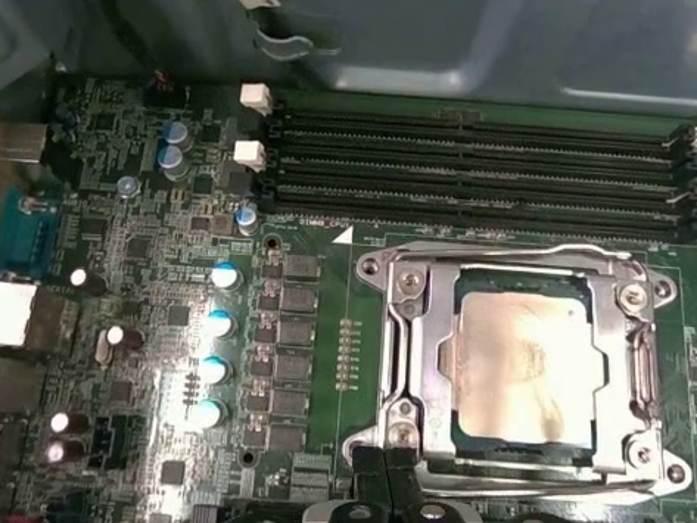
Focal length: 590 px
point column 12, row 317 ↔ the closed cpu cover seen at column 647, row 367 distance (cm) = 18
point column 330, row 260 ↔ point column 11, row 326 distance (cm) = 9
point column 547, row 195 ↔ point column 288, row 149 distance (cm) = 9
point column 616, row 395 ↔ point column 338, row 379 distance (cm) = 8
distance camera to point column 11, row 326 (cm) = 15
sensor-to-closed cpu cover seen at column 647, row 367 distance (cm) = 17
camera depth of point column 288, row 149 (cm) = 19
point column 616, row 395 depth estimate (cm) = 17
